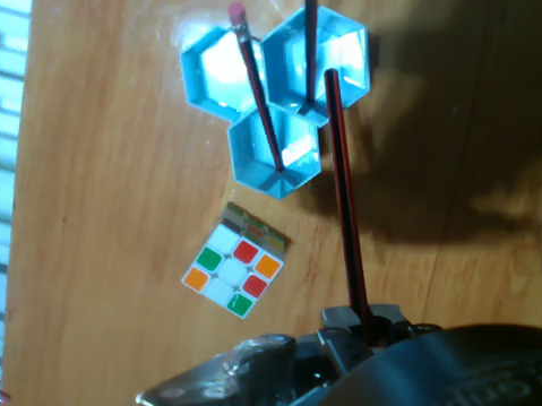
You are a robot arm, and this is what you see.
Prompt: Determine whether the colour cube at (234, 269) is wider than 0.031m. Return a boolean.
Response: True

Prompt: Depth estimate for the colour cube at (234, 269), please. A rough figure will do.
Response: 37cm

